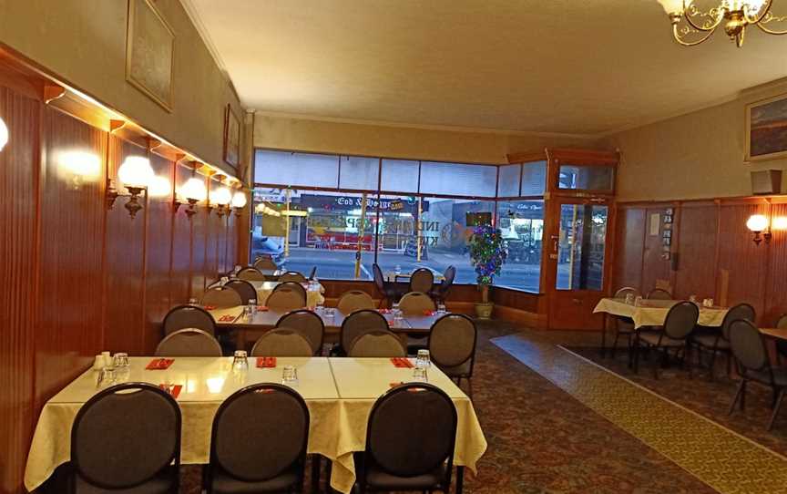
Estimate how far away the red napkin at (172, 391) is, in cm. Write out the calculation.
Opposite edges: (159, 384), (181, 392)
Actual size ≈ 13.1 cm
Apparent size = √((181 - 159)² + (392 - 384)²) = 23 px
Focal length ≈ 530 px
Depth = focal length × actual size / apparent size = 530 × 13.1 / 23 = 301.9 cm
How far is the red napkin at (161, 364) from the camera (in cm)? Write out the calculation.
Opposite edges: (147, 364), (173, 363)
Actual size ≈ 17.2 cm
Apparent size = √((173 - 147)² + (364 - 363)²) = 26 px
Depth = focal length × actual size / apparent size = 530 × 17.2 / 26 = 350.6 cm
